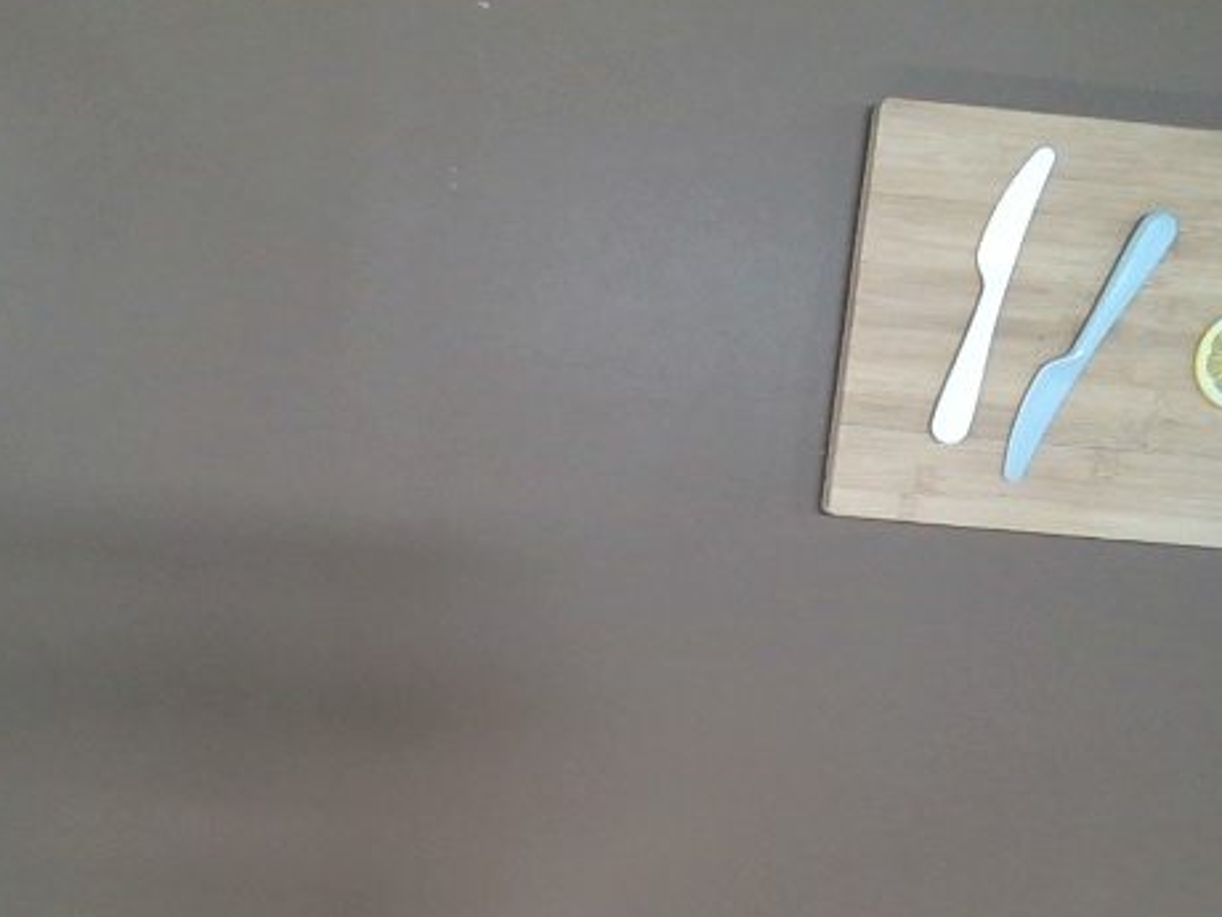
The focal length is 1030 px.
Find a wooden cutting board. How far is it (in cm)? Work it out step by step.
Position in the image: (1138, 463)
Edge pixels: (1102, 535), (1143, 125)
Apparent size = sqrt((1143 - 1102)**2 + (535 - 125)**2) = 412 px
Real size ~ 23.8 cm
Depth = focal length * real size / apparent size = 1030 * 23.8 / 412 = 59.5 cm
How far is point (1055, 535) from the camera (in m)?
0.646
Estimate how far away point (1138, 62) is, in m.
0.591
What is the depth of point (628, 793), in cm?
67.4
